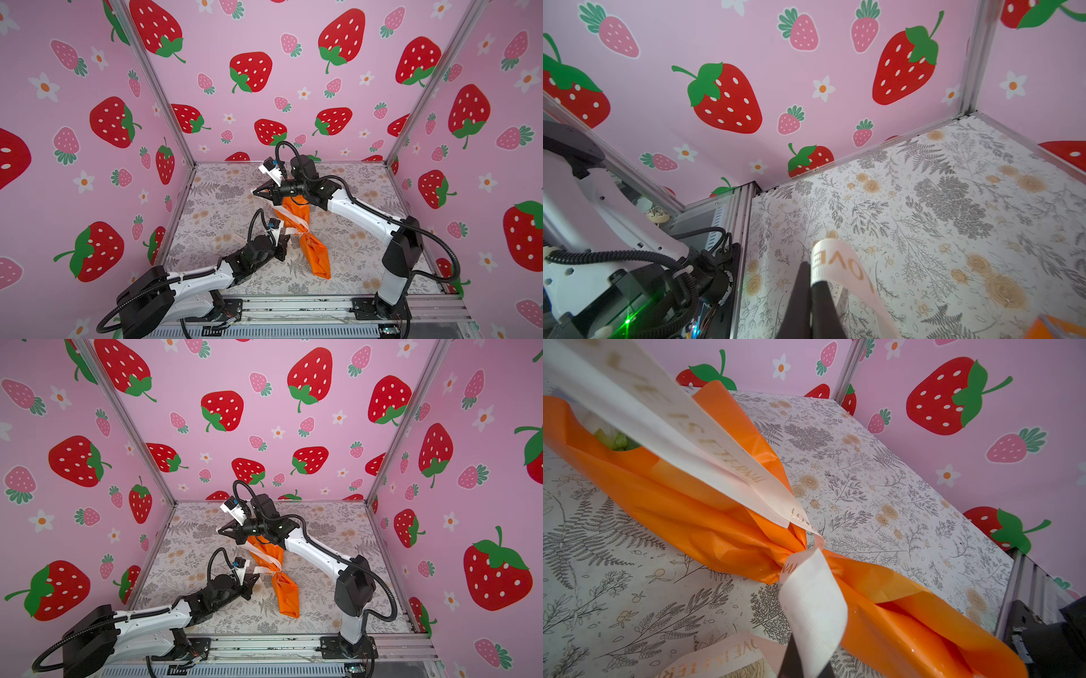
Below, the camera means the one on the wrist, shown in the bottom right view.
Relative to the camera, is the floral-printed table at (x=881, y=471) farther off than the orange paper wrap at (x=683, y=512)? yes
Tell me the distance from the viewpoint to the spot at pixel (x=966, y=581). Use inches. 14.0
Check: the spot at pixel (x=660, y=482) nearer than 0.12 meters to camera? no
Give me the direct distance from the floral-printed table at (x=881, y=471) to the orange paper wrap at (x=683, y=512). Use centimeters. 46.8
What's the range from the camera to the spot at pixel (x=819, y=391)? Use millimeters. 709
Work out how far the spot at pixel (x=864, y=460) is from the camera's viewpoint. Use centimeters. 50.6
